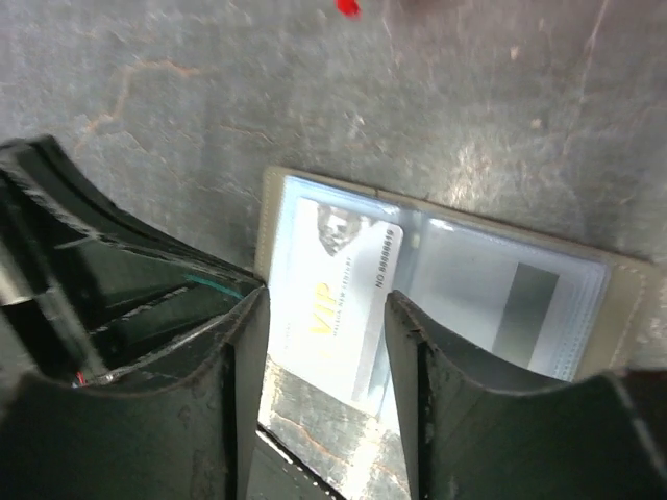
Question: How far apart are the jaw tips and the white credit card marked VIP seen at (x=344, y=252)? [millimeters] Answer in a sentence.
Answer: The gap from the gripper tips to the white credit card marked VIP seen at (x=344, y=252) is around 46 mm.

